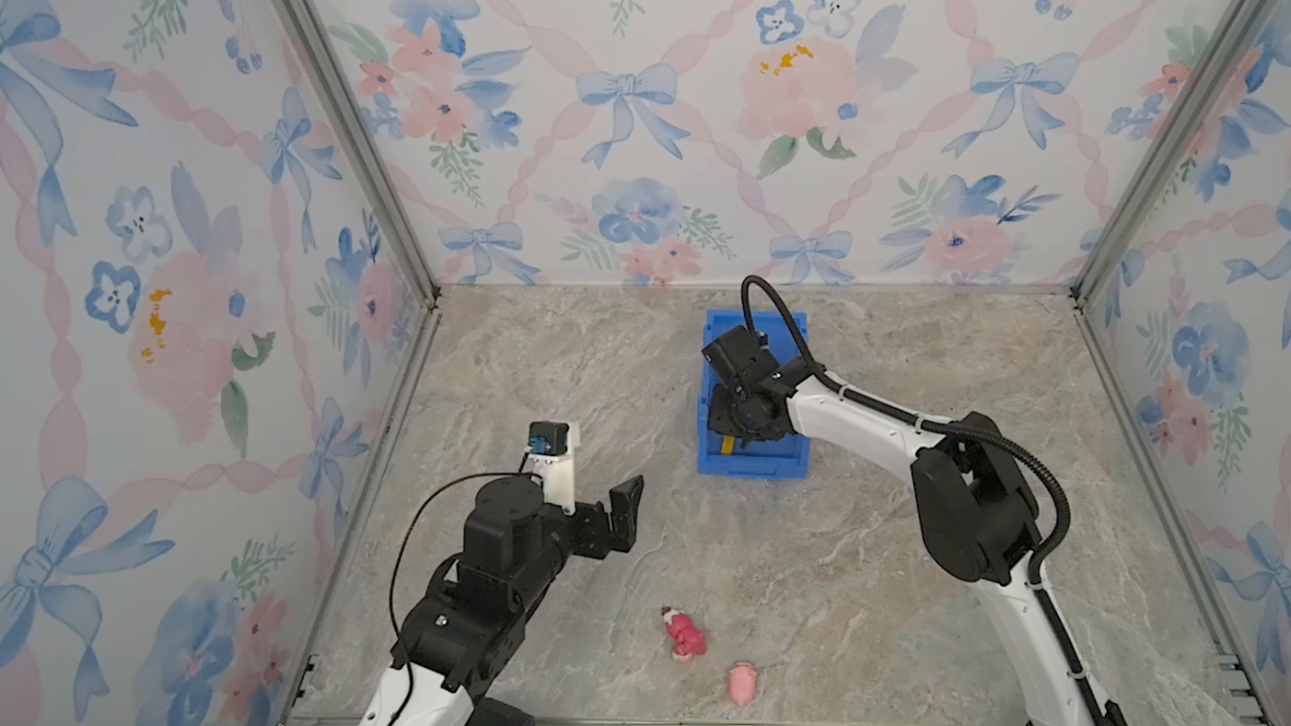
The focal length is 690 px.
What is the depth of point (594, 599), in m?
0.884
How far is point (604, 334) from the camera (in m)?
1.161
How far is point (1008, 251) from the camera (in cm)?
120.1
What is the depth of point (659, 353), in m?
1.137
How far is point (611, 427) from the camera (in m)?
1.044
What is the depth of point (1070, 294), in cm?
124.5
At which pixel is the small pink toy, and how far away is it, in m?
(743, 681), 0.805 m
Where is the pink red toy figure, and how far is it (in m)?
(688, 641), 0.819 m
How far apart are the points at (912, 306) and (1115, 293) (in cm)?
34.5
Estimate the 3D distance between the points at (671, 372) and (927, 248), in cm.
49.9
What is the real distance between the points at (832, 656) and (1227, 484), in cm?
58.4
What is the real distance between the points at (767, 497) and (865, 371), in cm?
28.1
